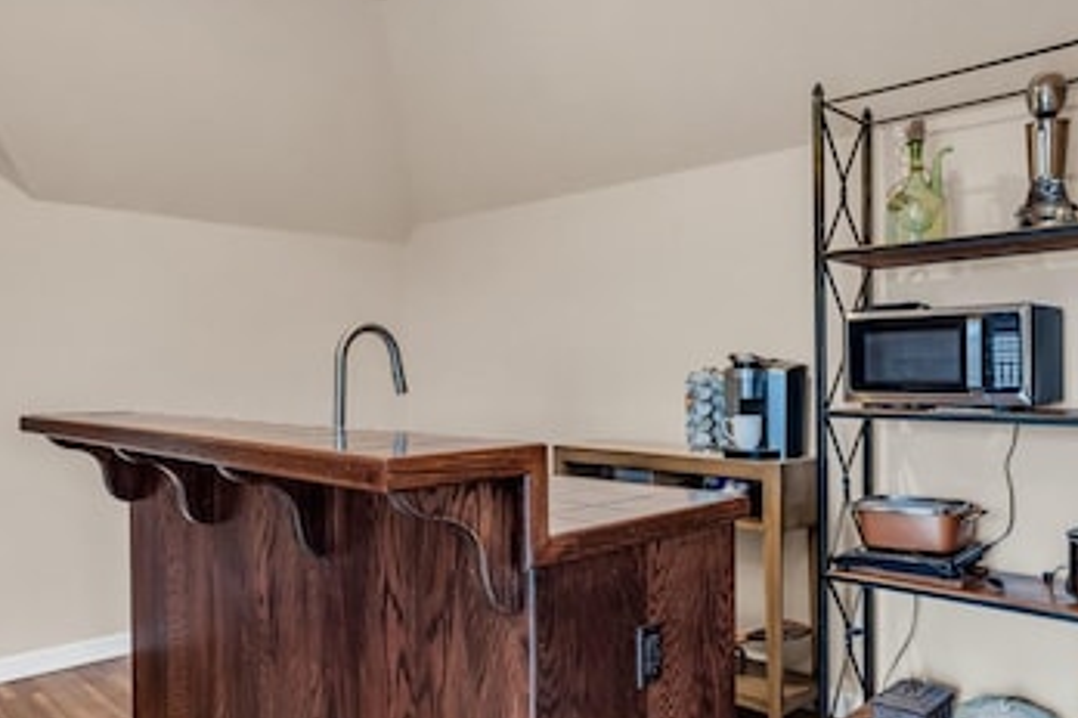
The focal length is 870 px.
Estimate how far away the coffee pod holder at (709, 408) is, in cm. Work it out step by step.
Edges: (706, 366), (706, 451)
Real size ≈ 29.6 cm
Size in the image = 451 - 366 = 85 px
Distance from the camera = focal length × real size / size in the image = 870 × 29.6 / 85 = 303.0 cm
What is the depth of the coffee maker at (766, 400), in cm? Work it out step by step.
Edges: (765, 357), (765, 458)
Real size ≈ 33.8 cm
Size in the image = 458 - 357 = 101 px
Distance from the camera = focal length × real size / size in the image = 870 × 33.8 / 101 = 291.1 cm
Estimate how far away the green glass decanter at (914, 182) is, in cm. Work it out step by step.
Edges: (915, 118), (913, 242)
Real size ≈ 35.6 cm
Size in the image = √((915 - 913)² + (242 - 118)²) = 124 px
Distance from the camera = focal length × real size / size in the image = 870 × 35.6 / 124 = 249.8 cm
